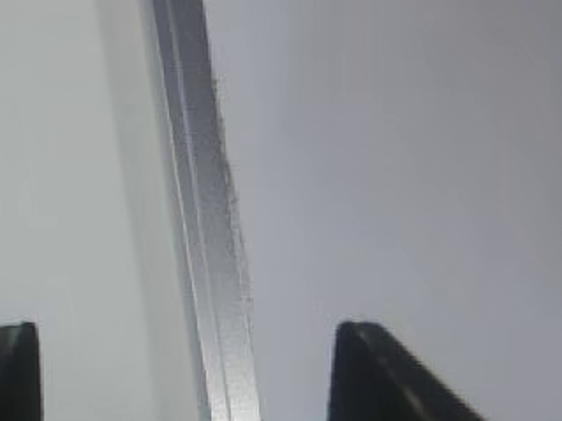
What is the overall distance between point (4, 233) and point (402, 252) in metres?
0.153

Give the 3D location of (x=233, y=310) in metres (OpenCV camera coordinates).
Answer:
(-0.018, 0.039, 0.337)

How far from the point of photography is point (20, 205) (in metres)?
0.316

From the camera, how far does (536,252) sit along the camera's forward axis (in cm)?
36.0

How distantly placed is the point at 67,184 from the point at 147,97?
44 mm

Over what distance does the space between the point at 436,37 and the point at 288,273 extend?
10.6cm

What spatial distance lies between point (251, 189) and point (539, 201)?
115 millimetres

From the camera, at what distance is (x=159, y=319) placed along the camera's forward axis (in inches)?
13.19

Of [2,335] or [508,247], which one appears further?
[508,247]

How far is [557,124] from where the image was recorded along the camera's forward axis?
1.161ft

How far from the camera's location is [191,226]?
33.0 centimetres

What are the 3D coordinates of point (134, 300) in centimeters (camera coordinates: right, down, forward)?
(-5.6, 3.5, 33.2)

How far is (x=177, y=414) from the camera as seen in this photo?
13.48 inches

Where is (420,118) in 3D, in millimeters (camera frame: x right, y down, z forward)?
(53, -35, 341)

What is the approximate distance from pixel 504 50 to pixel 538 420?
14.8 centimetres

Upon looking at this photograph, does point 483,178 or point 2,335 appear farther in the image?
point 483,178

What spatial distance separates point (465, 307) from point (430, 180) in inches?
2.08

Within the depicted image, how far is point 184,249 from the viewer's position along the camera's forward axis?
0.332 m

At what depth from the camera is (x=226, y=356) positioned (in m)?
0.339

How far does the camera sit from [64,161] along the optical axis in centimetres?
31.7
